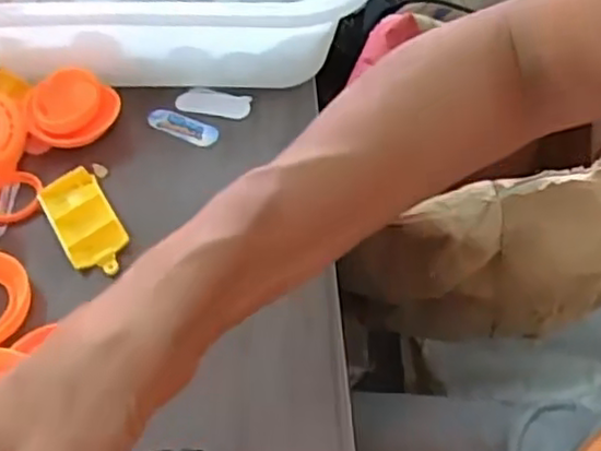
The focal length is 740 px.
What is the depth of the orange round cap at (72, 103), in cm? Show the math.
Edges: (23, 108), (121, 108)
Physical size ≈ 6.1 cm
Size in pixels = 121 - 23 = 98 px
Distance from the camera = focal length · physical size / size in pixels = 740 · 6.1 / 98 = 46.1 cm
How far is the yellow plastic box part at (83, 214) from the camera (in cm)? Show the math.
Edges: (59, 177), (114, 275)
Physical size ≈ 6.3 cm
Size in pixels = √((114 - 59)² + (275 - 177)²) = 112 px
Distance from the camera = focal length · physical size / size in pixels = 740 · 6.3 / 112 = 41.6 cm
